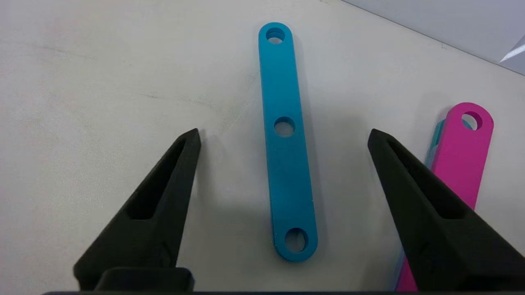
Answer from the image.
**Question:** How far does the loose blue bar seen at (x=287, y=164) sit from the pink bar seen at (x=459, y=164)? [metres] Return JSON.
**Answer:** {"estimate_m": 0.07}

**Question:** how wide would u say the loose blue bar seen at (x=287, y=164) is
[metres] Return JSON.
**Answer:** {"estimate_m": 0.02}

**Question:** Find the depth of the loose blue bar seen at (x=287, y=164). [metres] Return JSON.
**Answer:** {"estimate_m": 0.12}

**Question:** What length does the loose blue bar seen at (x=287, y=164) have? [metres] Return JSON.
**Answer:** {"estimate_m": 0.12}

